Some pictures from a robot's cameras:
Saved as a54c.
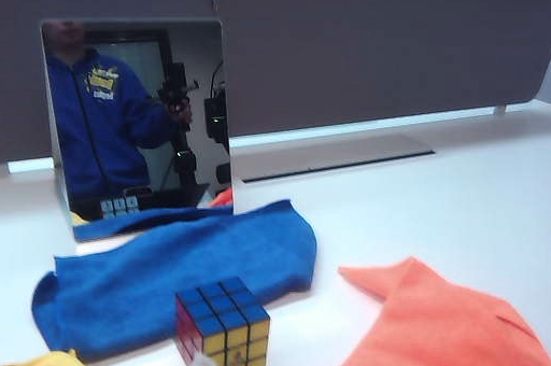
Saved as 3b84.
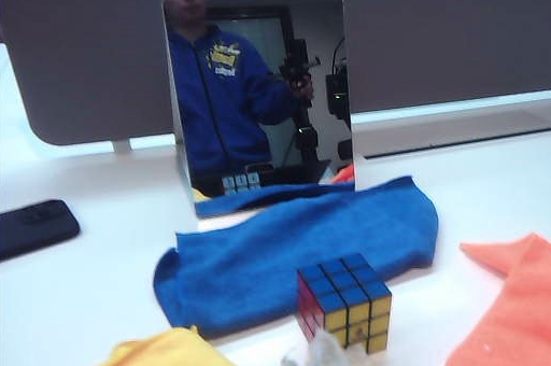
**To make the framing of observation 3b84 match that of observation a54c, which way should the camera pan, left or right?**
Right

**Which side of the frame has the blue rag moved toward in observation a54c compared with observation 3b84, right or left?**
Left

